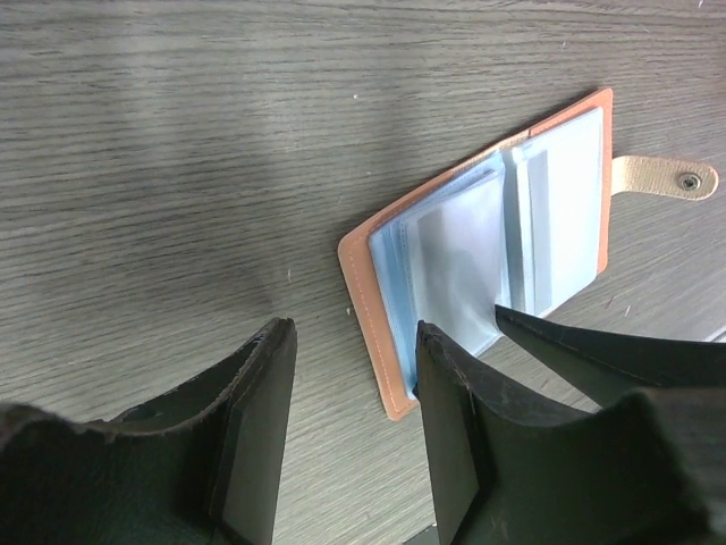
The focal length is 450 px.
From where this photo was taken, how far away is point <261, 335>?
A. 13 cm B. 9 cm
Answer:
A.
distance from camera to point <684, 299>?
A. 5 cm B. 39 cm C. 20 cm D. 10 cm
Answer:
B.
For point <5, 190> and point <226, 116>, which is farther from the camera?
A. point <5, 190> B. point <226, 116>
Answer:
B.
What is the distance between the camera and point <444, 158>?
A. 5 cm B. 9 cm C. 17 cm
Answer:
C.
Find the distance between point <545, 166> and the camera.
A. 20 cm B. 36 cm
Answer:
A.
